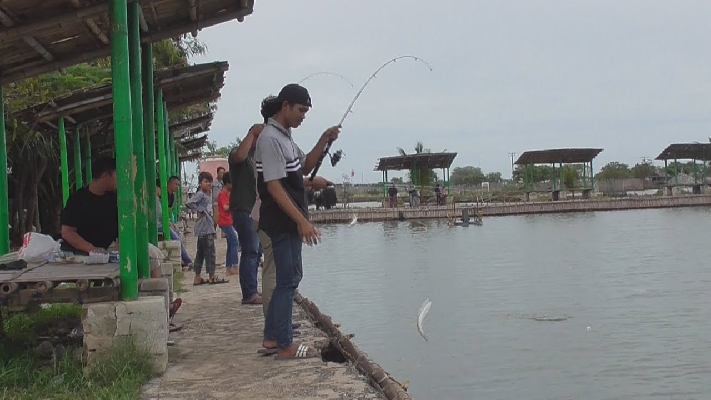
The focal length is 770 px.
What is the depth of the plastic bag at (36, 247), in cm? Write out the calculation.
Opposite edges: (19, 249), (60, 249)
Real span: about 30.5 cm
Apparent span = 60 - 19 = 41 px
Depth = focal length * real span / apparent span = 770 * 30.5 / 41 = 572.8 cm
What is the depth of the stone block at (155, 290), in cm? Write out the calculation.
Opposite edges: (167, 278), (167, 318)
Real span: about 29.6 cm
Apparent span = 318 - 278 = 40 px
Depth = focal length * real span / apparent span = 770 * 29.6 / 40 = 569.8 cm
